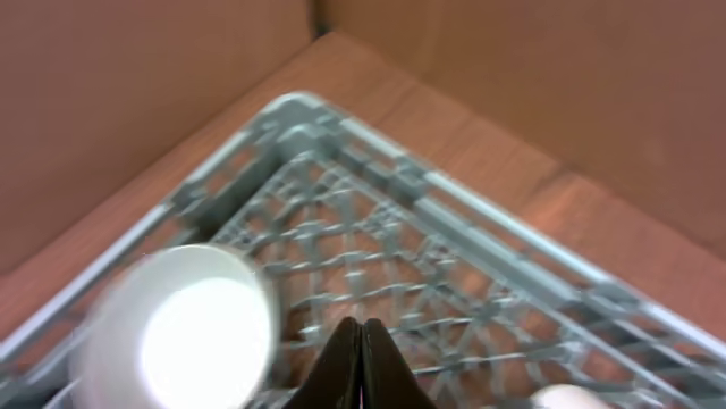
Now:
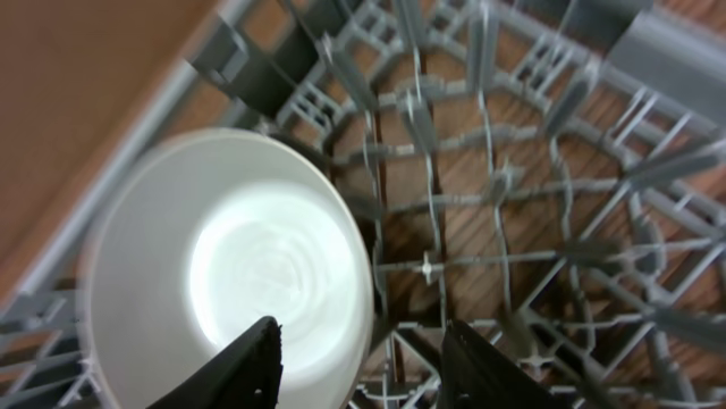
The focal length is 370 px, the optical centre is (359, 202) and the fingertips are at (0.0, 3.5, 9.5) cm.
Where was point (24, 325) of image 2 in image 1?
out of view
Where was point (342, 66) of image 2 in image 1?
[259, 211]
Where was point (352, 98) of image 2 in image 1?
[263, 233]
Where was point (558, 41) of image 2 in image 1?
[387, 204]
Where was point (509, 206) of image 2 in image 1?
[367, 301]
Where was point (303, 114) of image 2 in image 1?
[226, 242]
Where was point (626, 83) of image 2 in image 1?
[423, 228]
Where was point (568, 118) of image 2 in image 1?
[396, 247]
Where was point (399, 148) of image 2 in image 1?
[299, 264]
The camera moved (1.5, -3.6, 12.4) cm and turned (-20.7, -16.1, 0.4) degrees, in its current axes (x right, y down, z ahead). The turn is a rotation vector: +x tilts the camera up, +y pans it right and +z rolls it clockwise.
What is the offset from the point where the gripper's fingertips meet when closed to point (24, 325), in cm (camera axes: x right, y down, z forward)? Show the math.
In image 1: out of view, so can't triangulate
Depth ≈ 21.4 cm
Right of the camera ≈ -19.7 cm
Down from the camera ≈ 7.2 cm
From the fingertips = (right, down, depth) - fingertips = (-19.7, 7.2, 21.4) - (0.0, 3.5, 9.5) = (-19.7, 3.7, 11.9) cm
Would closing now pinch that exact spot? no
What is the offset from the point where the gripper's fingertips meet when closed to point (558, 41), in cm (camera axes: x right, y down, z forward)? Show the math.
In image 1: (387, 204)
Lens distortion: too large to triangulate
Depth ≈ 22.4 cm
Right of the camera ≈ 12.2 cm
Down from the camera ≈ -9.9 cm
From the fingertips = (right, down, depth) - fingertips = (12.2, -9.9, 22.4) - (0.0, 3.5, 9.5) = (12.2, -13.4, 12.9) cm
Would closing now pinch that exact spot? no
